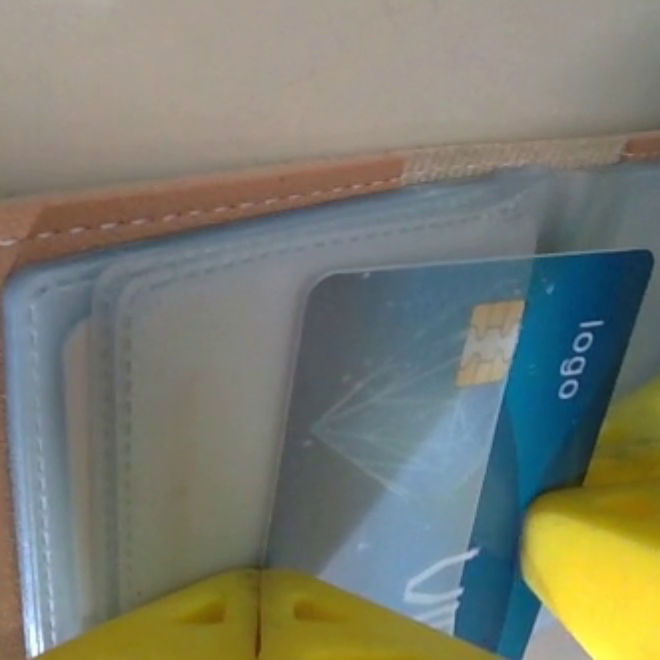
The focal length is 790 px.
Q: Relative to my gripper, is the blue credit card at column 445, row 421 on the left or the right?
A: The answer is right.
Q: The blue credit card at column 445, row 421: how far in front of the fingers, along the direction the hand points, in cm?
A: Close to 1.1 cm.
